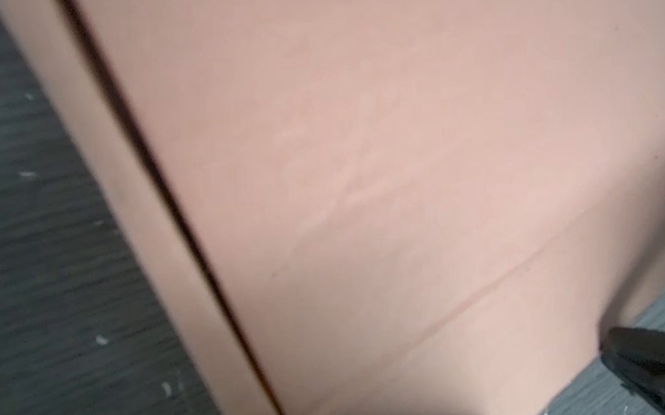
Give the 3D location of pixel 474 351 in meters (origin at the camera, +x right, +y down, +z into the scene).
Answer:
(0.027, 0.026, 0.080)

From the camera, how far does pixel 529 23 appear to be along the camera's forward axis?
78mm

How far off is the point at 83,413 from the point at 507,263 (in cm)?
9.1

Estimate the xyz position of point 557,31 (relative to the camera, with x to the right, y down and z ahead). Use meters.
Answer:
(0.043, -0.032, 0.081)

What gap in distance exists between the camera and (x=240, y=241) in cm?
6.0

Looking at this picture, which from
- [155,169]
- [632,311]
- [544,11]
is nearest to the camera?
[155,169]

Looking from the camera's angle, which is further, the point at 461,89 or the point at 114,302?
the point at 114,302

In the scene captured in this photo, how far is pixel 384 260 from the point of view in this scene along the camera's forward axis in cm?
6.9

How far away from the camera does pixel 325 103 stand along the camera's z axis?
6.2 centimetres

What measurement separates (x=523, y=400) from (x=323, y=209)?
0.064m

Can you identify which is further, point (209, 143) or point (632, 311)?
point (632, 311)

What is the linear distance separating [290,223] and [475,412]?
0.054 metres

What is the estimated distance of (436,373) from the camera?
0.077 meters

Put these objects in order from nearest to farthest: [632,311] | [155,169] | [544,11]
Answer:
[155,169] < [544,11] < [632,311]

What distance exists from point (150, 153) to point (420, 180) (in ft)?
0.129

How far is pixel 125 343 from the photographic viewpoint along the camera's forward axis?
0.318ft

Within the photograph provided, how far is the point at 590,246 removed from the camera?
0.301 feet

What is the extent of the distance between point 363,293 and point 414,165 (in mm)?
21

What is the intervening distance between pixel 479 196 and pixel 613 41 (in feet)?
0.157

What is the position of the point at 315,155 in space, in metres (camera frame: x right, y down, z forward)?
(-0.002, -0.007, 0.063)

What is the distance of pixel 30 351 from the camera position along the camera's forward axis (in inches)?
3.59

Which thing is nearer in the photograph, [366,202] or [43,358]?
[366,202]

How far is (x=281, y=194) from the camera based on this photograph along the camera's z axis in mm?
62
